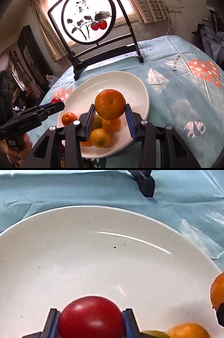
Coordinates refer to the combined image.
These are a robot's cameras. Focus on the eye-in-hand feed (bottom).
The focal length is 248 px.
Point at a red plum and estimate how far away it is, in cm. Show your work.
Pixel: (91, 325)
Opposite edges: (59, 325), (124, 325)
Apparent size = 124 - 59 = 65 px
Real size ≈ 2.9 cm
Distance = focal length * real size / apparent size = 248 * 2.9 / 65 = 11.1 cm
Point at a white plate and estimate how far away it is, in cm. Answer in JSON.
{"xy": [82, 254], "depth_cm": 26.5}
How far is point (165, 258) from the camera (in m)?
0.28
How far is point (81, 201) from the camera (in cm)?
33.4
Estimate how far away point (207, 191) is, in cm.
42.1
